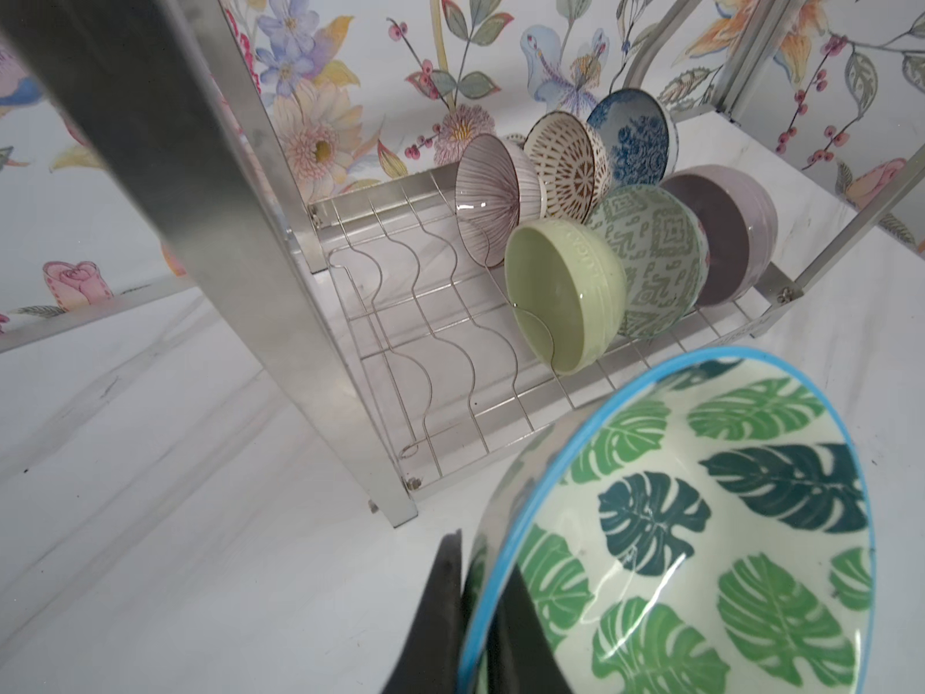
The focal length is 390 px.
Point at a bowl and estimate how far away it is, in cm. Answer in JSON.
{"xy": [563, 273], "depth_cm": 26.0}
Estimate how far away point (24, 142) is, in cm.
31.7
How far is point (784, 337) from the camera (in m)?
0.40
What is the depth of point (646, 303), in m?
0.33
